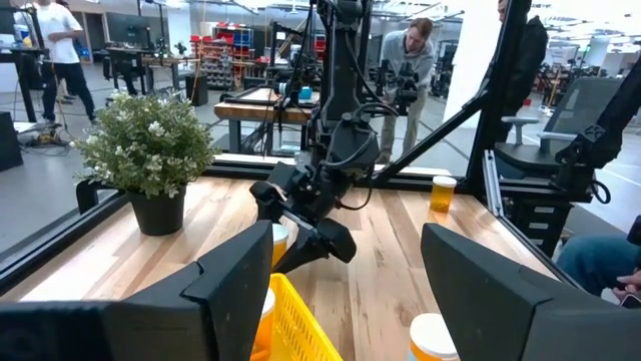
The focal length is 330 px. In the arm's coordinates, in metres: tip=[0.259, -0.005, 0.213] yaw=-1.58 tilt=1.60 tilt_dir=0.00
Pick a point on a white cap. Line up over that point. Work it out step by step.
White cap: pixel (433, 341)
Going straight down, the gripper lands: below the picture
Error right in the picture: about 0.090 m
Error up in the picture: about 0.117 m
Picture right, in the arm's axes = (cos(yaw), sin(yaw)) = (cos(-1.58), sin(-1.58)) = (-0.009, -1.000)
Picture up, in the arm's axes = (-sin(yaw), cos(yaw)) = (1.000, -0.009)
Move = error right * picture right + error up * picture up = 0.090 * (-0.009, -1.000) + 0.117 * (1.000, -0.009) = (0.116, -0.091) m
Goal = tip + move = (0.259, -0.005) + (0.116, -0.091) = (0.375, -0.096) m
Distance to move = sqrt(0.116^2 + (-0.091)^2) = 0.147 m
Lined up to begin with (within 0.02 m)? 0.147 >= 0.02, so no
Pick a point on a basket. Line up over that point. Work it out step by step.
Basket: pixel (301, 344)
Going straight down, the gripper lands: below the picture
Error right in the picture: about -0.020 m
Error up in the picture: about 0.141 m
Picture right, in the arm's axes = (cos(yaw), sin(yaw)) = (cos(-1.58), sin(-1.58)) = (-0.009, -1.000)
Picture up, in the arm's axes = (-sin(yaw), cos(yaw)) = (1.000, -0.009)
Move = error right * picture right + error up * picture up = -0.020 * (-0.009, -1.000) + 0.141 * (1.000, -0.009) = (0.141, 0.019) m
Goal = tip + move = (0.259, -0.005) + (0.141, 0.019) = (0.400, 0.014) m
Distance to move = sqrt(0.141^2 + 0.019^2) = 0.142 m
Lined up to begin with (within 0.02 m)? 0.142 >= 0.02, so no
